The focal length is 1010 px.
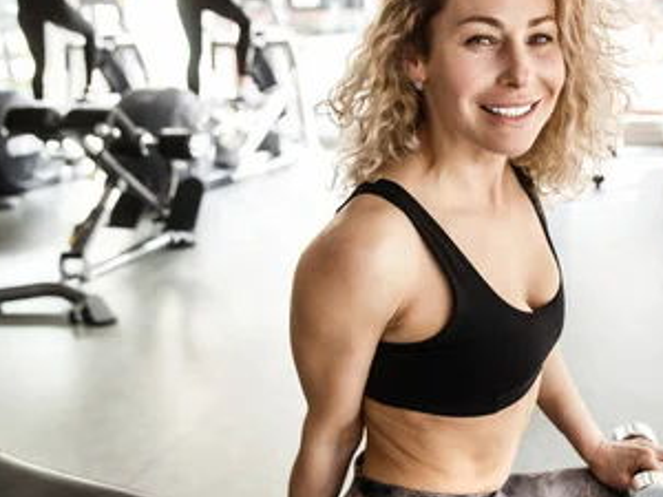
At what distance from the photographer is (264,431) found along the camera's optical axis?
2811 millimetres

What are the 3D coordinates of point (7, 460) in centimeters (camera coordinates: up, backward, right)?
(-33, -161, -50)

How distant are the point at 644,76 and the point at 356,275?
740 cm

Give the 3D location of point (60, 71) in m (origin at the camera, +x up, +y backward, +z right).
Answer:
(1.33, -7.93, -2.03)

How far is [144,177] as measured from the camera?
5214 millimetres

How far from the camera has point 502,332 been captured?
1075mm

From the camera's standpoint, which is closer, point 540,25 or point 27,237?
point 540,25

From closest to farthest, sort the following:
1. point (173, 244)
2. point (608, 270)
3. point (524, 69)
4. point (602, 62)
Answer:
point (524, 69) < point (602, 62) < point (608, 270) < point (173, 244)

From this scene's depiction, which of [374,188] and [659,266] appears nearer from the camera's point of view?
[374,188]

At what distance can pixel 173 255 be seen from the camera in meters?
4.65

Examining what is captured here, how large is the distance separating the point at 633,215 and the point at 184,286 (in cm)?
216

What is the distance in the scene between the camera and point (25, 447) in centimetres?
282

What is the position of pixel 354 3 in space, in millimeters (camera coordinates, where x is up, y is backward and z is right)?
(1916, -8003, 191)

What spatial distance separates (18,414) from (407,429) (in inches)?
86.9

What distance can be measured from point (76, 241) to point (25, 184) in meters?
1.89

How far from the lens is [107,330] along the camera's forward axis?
374 centimetres

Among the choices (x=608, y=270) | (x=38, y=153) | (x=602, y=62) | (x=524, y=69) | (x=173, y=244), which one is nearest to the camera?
(x=524, y=69)

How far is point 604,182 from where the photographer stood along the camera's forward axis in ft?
18.0

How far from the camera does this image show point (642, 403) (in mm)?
2784

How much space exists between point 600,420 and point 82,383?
1.62 meters

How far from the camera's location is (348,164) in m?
1.21

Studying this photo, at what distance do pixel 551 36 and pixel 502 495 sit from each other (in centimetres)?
56

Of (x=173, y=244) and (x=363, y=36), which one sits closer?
(x=363, y=36)
